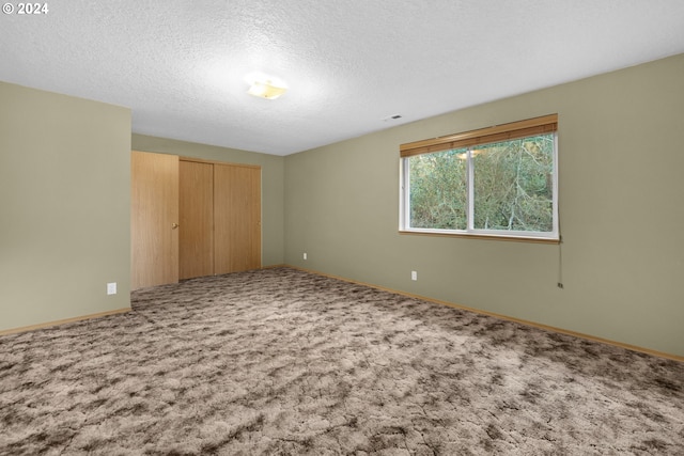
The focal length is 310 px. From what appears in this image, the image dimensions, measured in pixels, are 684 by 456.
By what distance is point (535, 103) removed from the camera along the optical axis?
316 cm

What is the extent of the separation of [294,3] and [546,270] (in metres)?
3.17

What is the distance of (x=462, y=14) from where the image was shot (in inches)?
77.2

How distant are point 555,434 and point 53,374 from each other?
10.4ft

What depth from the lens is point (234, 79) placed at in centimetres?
290

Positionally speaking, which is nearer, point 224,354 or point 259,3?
point 259,3

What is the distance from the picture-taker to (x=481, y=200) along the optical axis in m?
3.71

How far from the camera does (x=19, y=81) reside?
2.92 m

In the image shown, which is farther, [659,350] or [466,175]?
[466,175]

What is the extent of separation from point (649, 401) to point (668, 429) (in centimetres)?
29

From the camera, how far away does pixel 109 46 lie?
2330mm

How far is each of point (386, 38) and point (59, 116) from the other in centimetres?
339

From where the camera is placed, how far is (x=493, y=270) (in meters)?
3.47

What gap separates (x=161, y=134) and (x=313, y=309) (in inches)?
145

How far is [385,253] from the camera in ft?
15.3

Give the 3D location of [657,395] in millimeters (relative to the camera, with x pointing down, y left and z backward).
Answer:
(1054, -1983, -1944)

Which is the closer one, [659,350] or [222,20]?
[222,20]

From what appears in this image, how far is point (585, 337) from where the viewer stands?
112 inches

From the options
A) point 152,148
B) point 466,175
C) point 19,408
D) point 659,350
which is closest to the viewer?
point 19,408

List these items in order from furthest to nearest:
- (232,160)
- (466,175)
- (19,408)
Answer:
1. (232,160)
2. (466,175)
3. (19,408)

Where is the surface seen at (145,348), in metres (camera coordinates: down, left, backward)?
(1.02, 1.65, -2.61)

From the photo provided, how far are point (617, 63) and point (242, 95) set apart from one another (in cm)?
343

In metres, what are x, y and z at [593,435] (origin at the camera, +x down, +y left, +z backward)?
(1.07, -1.30, -1.60)
